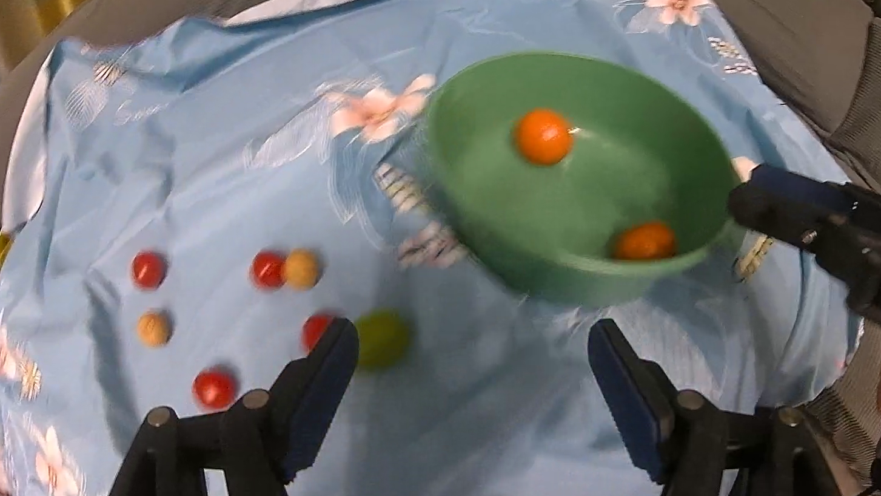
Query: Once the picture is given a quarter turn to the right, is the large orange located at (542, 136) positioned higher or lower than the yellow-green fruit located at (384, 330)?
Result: Lower.
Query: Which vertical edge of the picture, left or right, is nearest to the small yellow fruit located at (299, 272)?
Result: Left.
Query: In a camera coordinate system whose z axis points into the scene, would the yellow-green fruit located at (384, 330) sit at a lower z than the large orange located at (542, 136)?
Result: Yes.
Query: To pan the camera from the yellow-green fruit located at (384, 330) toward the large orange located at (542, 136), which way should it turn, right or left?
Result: Right.
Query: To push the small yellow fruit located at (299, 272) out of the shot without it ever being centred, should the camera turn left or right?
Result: Right.
